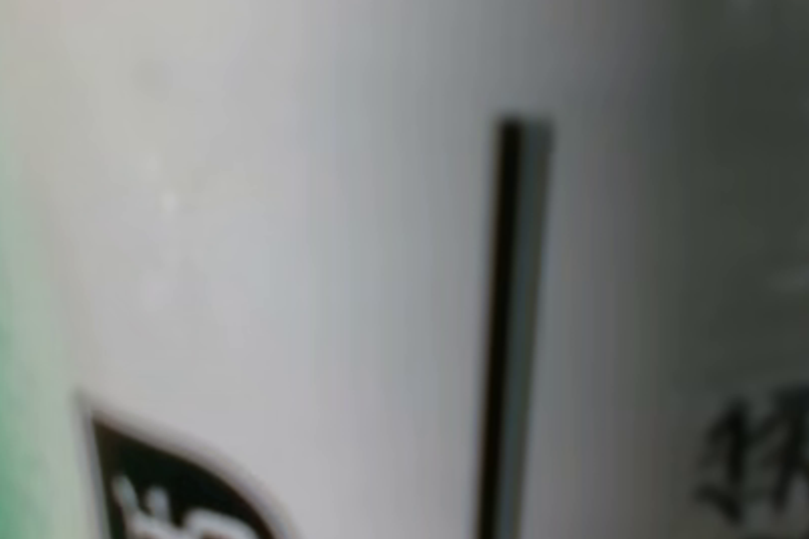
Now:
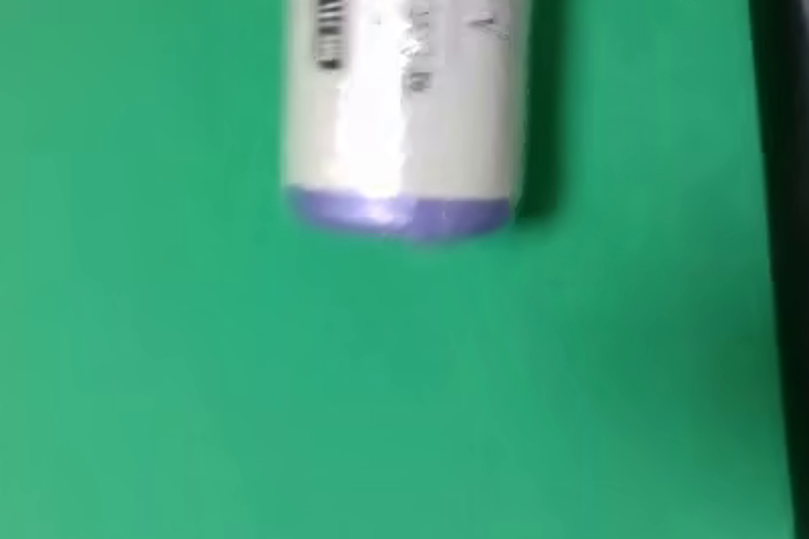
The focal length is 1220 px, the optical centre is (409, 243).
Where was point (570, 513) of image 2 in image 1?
out of view
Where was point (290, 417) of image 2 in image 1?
out of view
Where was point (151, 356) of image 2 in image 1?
out of view
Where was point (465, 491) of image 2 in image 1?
out of view
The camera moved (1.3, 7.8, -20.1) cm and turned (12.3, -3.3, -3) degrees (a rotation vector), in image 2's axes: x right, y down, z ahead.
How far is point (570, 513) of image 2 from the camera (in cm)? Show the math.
In image 1: out of view, so can't triangulate
Depth by eye ≈ 36.1 cm
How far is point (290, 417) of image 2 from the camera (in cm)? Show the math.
In image 1: out of view, so can't triangulate
Depth by eye ≈ 35.7 cm
